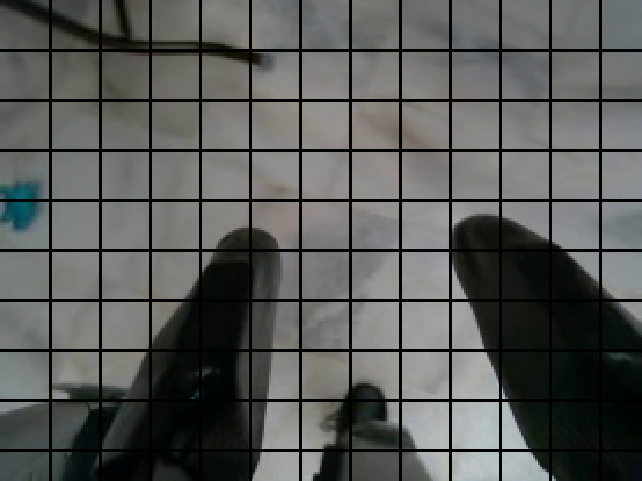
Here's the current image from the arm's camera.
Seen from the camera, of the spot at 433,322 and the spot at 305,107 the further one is the spot at 305,107.
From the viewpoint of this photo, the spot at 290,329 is 66 cm away.
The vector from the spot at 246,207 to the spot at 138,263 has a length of 23 cm.
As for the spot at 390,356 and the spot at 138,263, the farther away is the spot at 138,263.
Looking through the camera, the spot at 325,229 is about 69 cm away.
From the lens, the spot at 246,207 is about 73 cm away.
